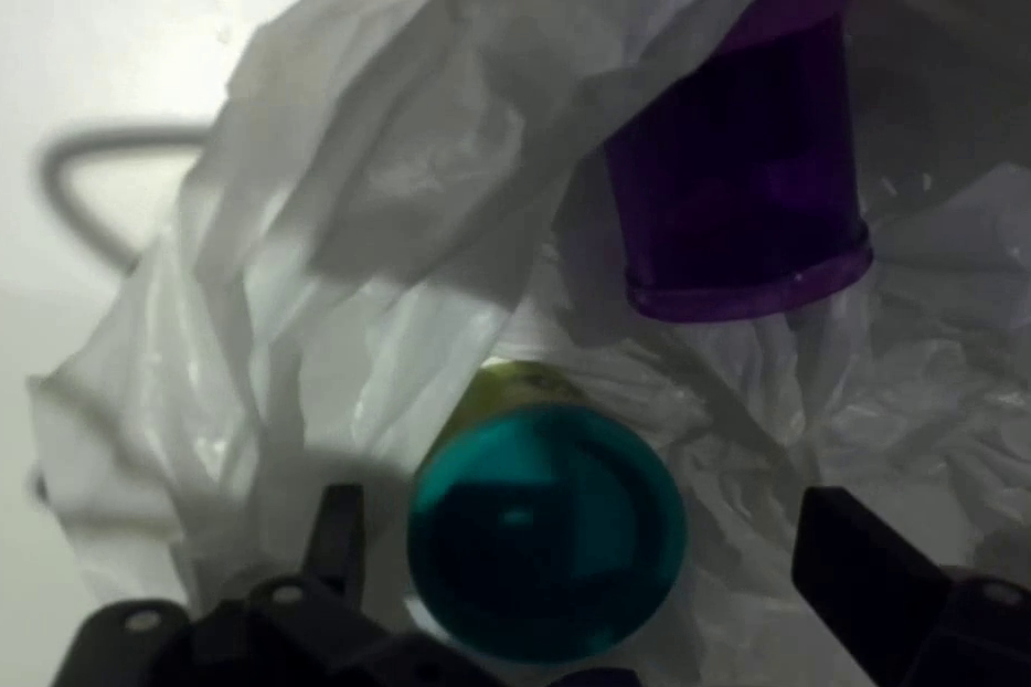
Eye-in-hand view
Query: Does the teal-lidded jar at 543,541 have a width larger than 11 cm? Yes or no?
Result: No.
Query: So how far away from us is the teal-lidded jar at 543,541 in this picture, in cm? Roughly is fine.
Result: 15 cm.
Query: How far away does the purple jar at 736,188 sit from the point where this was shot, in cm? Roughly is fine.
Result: 14 cm.
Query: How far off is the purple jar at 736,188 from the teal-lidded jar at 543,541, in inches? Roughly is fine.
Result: 3 in.
